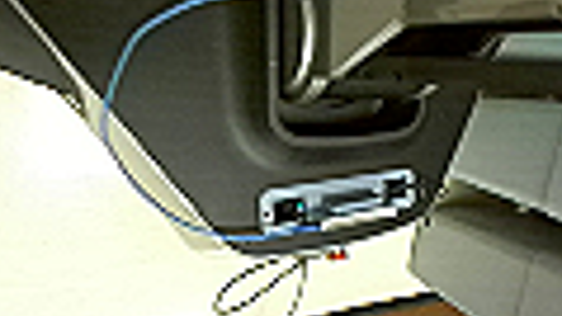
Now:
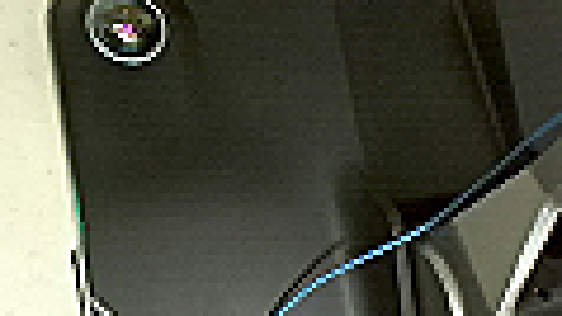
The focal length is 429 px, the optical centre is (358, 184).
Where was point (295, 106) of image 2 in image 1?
out of view
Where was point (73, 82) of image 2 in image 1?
out of view
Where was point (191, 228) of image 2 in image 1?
out of view
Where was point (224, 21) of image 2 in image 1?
out of view
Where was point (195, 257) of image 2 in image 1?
out of view
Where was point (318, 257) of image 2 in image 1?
out of view
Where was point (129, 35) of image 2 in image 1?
out of view
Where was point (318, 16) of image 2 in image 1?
out of view
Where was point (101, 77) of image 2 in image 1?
out of view
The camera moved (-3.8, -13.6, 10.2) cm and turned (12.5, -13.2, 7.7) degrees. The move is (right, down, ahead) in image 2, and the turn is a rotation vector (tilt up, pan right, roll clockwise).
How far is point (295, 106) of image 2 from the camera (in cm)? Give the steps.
Match in image 1: out of view, so can't triangulate
Depth by eye ≈ 37.0 cm
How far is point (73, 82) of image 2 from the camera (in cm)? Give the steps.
Match in image 1: out of view, so can't triangulate
Depth by eye ≈ 31.6 cm
